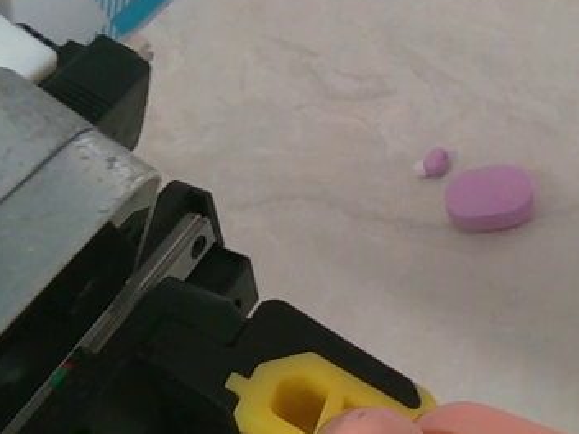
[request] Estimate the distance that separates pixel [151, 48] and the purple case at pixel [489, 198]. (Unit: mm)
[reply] 429 millimeters
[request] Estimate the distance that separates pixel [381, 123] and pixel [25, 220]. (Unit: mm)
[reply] 472 millimeters
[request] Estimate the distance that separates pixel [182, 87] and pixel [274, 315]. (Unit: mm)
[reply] 542 millimeters
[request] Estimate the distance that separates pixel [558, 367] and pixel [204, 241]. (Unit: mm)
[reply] 284 millimeters
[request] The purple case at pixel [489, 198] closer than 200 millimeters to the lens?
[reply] No.
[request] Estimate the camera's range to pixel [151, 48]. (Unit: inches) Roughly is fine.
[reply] Looks like 28 inches.
